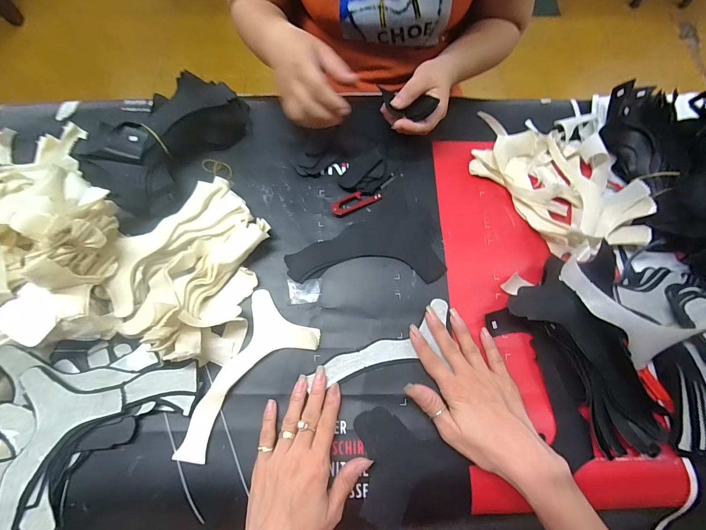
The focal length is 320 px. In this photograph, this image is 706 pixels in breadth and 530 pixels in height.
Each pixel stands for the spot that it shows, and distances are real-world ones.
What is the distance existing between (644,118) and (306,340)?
0.52m

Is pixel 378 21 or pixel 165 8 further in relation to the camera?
pixel 165 8

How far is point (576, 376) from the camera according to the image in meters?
0.34

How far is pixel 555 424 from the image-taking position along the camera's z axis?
33.9cm

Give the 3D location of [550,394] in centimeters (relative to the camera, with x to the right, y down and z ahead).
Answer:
(21.7, 14.3, 35.0)

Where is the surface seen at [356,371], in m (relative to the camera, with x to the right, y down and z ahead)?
(0.004, 0.119, 0.355)

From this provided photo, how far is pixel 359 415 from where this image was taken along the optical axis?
33.8 centimetres

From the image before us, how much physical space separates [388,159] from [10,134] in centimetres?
49.0

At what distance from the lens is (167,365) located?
0.34 m

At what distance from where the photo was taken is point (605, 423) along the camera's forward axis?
327mm

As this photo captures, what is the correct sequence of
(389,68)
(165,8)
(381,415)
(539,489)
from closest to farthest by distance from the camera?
(539,489) → (381,415) → (389,68) → (165,8)

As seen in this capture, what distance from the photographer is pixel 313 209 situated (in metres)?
0.42

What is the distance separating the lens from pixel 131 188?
0.38 metres

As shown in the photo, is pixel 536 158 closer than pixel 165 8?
Yes

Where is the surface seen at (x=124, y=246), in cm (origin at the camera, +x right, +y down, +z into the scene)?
(-25.8, -2.1, 36.0)

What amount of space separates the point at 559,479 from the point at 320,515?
0.21 meters

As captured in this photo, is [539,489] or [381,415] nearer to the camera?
[539,489]

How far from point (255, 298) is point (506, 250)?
0.32m

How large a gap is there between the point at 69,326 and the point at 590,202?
613 millimetres

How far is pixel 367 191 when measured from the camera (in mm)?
424

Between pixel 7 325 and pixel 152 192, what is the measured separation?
18.8 cm

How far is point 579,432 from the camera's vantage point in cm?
33.5

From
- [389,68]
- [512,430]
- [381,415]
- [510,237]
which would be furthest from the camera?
[389,68]
